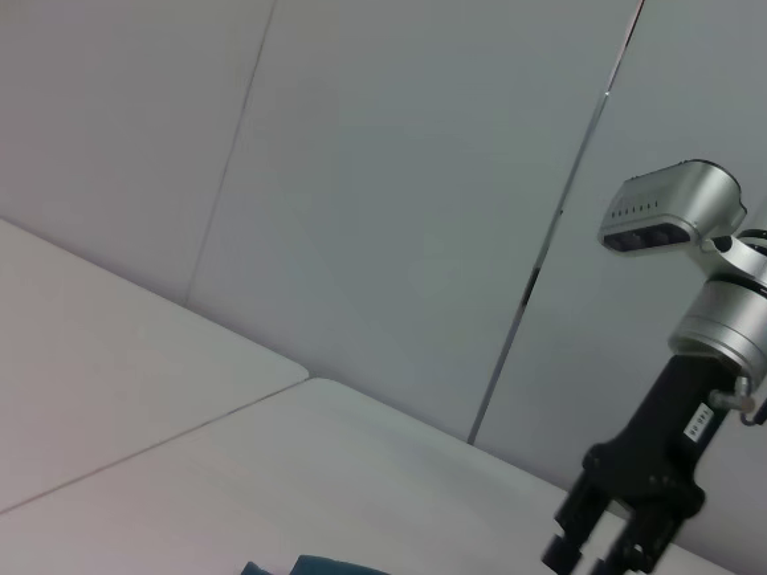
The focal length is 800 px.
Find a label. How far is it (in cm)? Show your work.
Position in the image: (696, 428)
Edges: (690, 437), (708, 408)
Apparent span = √((708 - 690)² + (437 - 408)²) = 34 px
True span ≈ 2.0 cm
Distance from the camera = focal length · true span / apparent span = 800 · 2.0 / 34 = 47.1 cm
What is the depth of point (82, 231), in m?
1.016
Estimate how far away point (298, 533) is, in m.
0.591
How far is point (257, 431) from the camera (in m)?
0.725
